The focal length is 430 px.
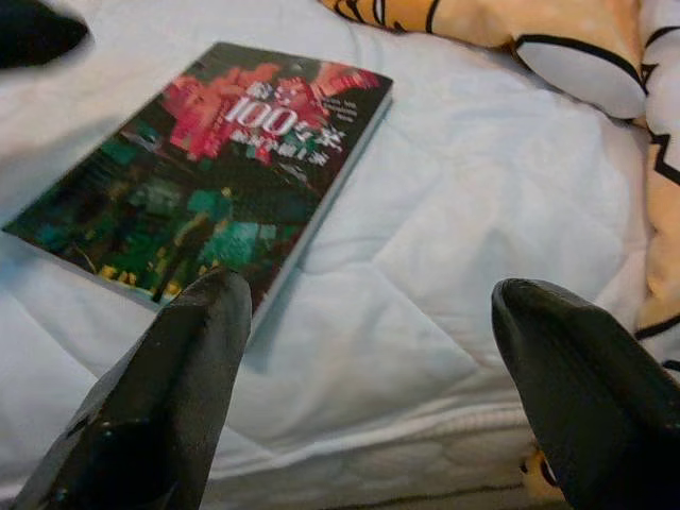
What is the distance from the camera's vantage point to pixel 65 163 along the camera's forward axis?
263mm

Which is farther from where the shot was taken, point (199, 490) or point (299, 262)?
point (299, 262)

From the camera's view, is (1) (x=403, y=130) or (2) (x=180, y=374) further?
(1) (x=403, y=130)

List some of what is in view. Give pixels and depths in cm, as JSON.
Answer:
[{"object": "book", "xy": [201, 170], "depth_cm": 25.2}]

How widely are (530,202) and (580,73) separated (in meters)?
0.12

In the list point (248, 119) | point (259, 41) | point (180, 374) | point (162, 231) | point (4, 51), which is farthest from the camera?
point (259, 41)

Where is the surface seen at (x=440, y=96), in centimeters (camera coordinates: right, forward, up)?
(7.1, 30.8, 11.3)

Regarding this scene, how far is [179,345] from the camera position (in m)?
0.07

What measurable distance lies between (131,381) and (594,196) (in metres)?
0.28

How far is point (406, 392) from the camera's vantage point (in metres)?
0.25

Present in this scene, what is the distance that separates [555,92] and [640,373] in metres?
0.31

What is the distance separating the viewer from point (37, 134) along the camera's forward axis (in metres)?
0.27

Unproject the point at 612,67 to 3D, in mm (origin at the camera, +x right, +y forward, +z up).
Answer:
(183, 290, 126)

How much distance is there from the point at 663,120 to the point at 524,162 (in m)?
0.09

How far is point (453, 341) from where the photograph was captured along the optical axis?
24.4 cm

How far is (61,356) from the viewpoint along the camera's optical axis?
0.22 metres

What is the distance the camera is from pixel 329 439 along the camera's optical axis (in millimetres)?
255

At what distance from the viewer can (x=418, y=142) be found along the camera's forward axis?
0.28 metres
